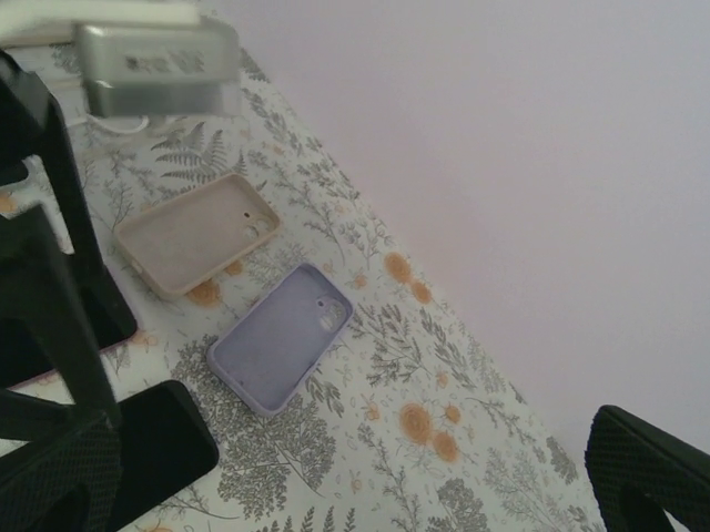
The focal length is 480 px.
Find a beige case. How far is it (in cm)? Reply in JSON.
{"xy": [184, 238], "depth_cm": 41.5}
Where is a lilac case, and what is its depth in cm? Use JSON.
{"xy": [262, 357], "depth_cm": 40.1}
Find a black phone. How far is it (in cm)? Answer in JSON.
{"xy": [168, 443], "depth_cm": 32.3}
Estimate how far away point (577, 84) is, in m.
0.411
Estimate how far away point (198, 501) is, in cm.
32.5
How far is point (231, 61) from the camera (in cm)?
13.9
